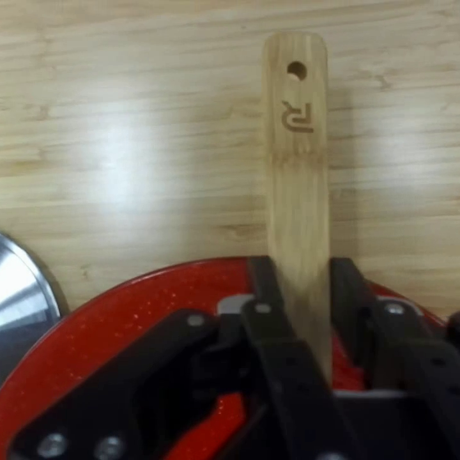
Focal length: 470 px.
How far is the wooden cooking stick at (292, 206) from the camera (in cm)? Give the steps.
Physical size ≈ 2.1 cm
Edge pixels: (267, 206), (328, 206)
Apparent size = 328 - 267 = 61 px
Distance from the camera = focal length * physical size / apparent size = 470 * 2.1 / 61 = 16.2 cm
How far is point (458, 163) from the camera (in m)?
0.20
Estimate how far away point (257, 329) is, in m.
0.12
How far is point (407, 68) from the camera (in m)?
0.21
